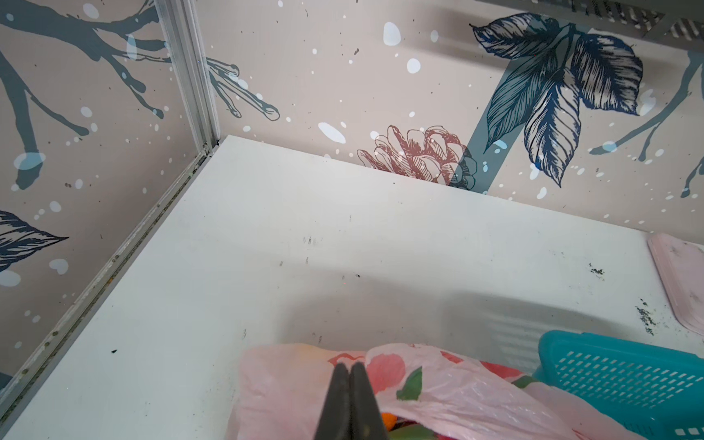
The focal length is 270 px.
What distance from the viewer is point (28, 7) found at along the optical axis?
276 mm

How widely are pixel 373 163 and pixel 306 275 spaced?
0.305 meters

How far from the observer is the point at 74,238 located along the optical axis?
37.4cm

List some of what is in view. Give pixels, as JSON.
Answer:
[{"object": "orange fruit", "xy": [388, 419]}]

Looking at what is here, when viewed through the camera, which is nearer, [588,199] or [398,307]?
[398,307]

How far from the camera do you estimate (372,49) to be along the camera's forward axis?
18.64 inches

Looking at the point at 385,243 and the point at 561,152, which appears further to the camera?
the point at 561,152

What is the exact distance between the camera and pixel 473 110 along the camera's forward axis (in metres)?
0.524

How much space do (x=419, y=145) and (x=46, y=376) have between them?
2.097 feet

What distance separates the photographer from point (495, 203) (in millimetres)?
608

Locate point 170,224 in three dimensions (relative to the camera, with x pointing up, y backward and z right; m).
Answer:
(-0.006, -0.442, -0.294)

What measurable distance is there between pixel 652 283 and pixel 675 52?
375mm

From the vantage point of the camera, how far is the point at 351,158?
0.623 metres

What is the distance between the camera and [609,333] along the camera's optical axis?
1.483 ft

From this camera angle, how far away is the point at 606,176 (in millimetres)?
576

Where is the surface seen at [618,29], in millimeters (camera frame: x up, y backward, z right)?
(186, -292, 279)

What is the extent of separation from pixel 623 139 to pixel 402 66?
0.433m

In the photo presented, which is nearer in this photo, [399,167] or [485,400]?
[485,400]
